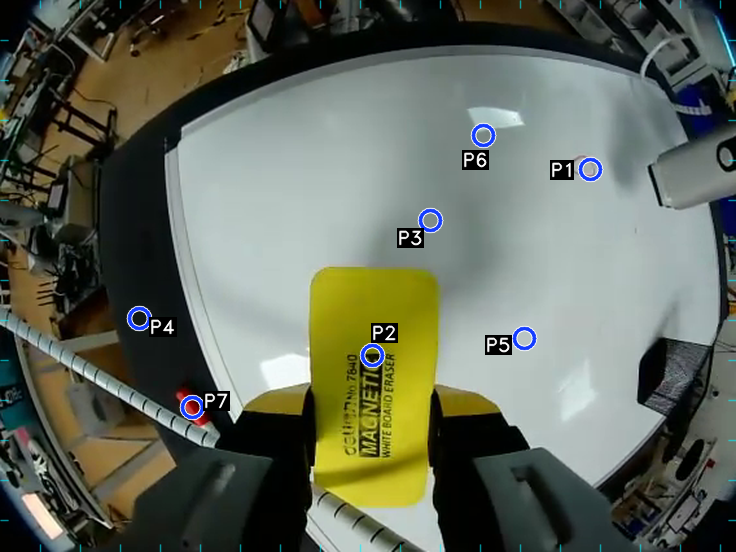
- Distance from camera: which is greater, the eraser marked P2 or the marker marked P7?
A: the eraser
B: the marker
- B
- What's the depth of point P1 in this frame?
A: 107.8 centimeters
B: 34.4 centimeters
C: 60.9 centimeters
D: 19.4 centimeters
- D
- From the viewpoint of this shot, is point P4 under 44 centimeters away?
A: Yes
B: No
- A
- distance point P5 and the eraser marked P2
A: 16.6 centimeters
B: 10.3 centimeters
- A
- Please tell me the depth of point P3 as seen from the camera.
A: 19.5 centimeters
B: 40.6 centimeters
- A
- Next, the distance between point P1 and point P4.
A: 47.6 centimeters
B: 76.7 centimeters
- A
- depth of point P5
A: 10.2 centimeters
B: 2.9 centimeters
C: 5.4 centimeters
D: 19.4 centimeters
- D
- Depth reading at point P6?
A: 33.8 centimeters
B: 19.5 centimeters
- B
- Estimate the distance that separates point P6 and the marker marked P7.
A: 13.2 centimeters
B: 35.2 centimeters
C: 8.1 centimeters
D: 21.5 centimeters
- B
